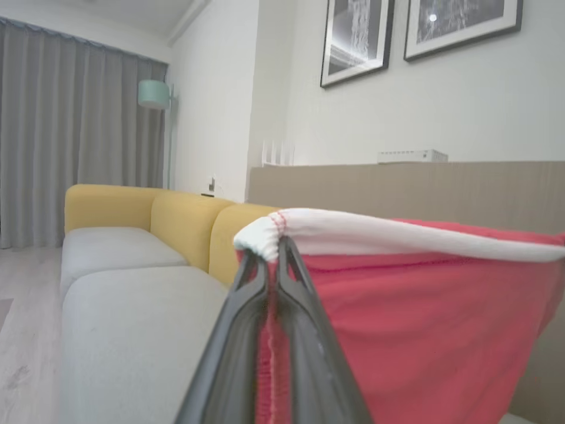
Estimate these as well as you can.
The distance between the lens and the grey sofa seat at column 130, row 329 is 73.0 centimetres.
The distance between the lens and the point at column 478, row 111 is 108.2 centimetres.
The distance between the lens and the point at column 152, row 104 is 280.5 centimetres.
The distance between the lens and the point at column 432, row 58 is 122.8 centimetres.
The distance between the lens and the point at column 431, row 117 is 121.7 centimetres.
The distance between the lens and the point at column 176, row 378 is 55.9 centimetres.
